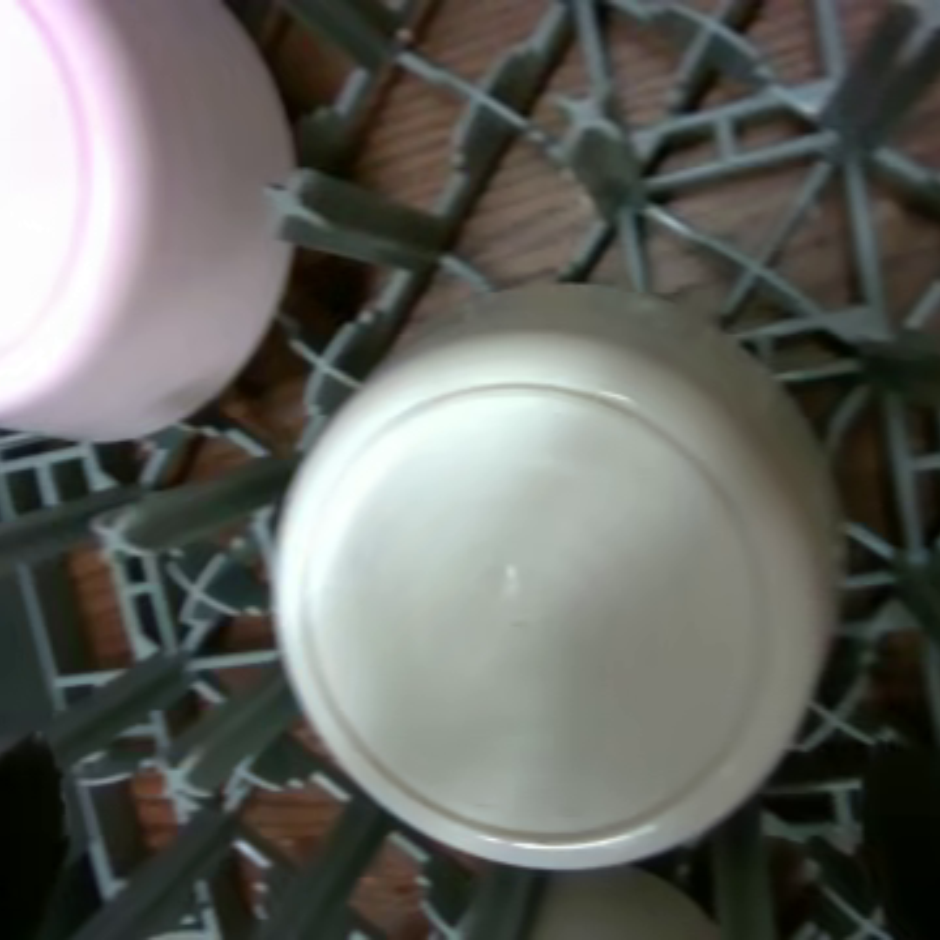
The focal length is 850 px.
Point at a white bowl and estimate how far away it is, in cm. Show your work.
Pixel: (560, 544)
Endpoints: (370, 384), (763, 777)
Size in the image = √((763 - 370)² + (777 - 384)²) = 556 px
Real size ≈ 9.3 cm
Depth = focal length · real size / size in the image = 850 · 9.3 / 556 = 14.2 cm
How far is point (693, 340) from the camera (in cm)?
15.3
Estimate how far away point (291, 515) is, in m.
0.15
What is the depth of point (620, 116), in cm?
20.4
